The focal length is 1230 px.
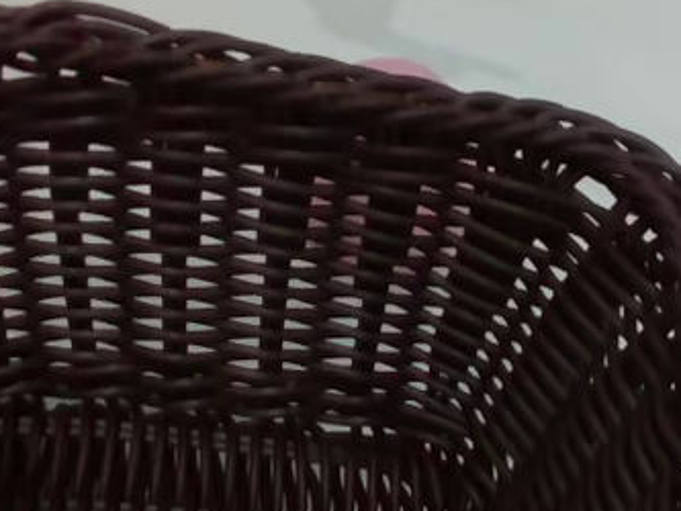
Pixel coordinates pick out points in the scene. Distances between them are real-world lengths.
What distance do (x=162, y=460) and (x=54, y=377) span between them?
0.131ft

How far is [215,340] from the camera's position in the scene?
1.221 feet

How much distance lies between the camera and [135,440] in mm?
375

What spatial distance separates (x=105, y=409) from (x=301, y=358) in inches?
2.39

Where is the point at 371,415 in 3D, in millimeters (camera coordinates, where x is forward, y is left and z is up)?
(399, -10, -52)

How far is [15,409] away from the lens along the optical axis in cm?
37.2

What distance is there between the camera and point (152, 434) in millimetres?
382

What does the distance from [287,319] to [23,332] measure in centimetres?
7.5

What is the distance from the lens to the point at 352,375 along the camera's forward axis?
0.39 meters

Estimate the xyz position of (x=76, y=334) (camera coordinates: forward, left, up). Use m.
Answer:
(0.366, 0.076, -0.023)

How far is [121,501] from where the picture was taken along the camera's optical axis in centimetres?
36.1

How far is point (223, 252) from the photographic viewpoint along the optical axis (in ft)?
1.15

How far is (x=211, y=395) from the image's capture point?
0.39 metres
